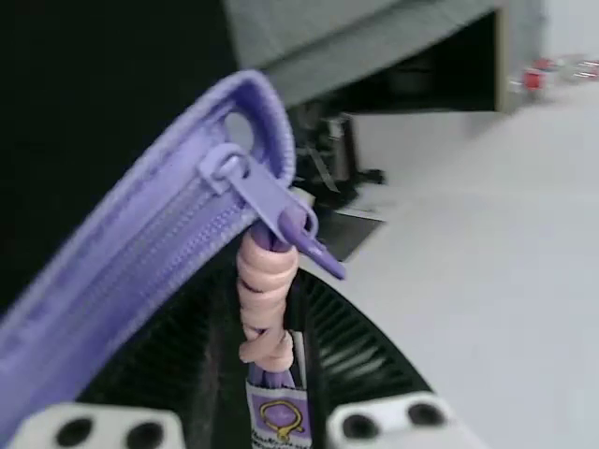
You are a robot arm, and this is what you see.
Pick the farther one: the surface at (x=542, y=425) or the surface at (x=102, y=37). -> the surface at (x=542, y=425)
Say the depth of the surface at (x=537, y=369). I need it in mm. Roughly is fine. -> 585 mm
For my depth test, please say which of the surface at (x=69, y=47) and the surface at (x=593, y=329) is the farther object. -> the surface at (x=593, y=329)
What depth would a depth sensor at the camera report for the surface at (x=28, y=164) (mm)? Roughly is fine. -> 245 mm
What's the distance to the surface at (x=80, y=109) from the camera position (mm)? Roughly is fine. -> 267 mm
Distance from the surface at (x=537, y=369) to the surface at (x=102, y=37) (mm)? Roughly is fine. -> 640 mm
